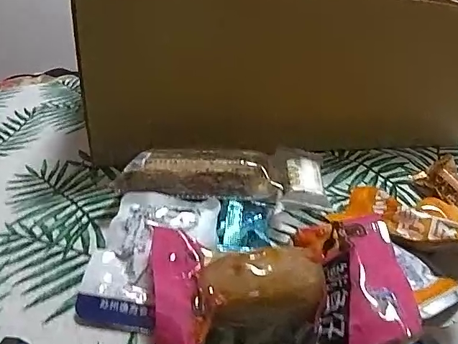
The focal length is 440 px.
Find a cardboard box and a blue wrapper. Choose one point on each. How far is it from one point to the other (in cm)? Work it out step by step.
Cardboard box: pixel (258, 57), depth ≈ 27.3 cm
Blue wrapper: pixel (242, 226), depth ≈ 22.8 cm
Gap across the image ≈ 10.8 cm
Depth gap = 27.3 - 22.8 = 4.5 cm
Total distance = sqrt(gap across the image^2 + depth gap^2) = sqrt(10.8^2 + 4.5^2) = 11.7 cm
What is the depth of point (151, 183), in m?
0.251
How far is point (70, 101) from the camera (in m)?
0.416
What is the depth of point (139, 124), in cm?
28.9
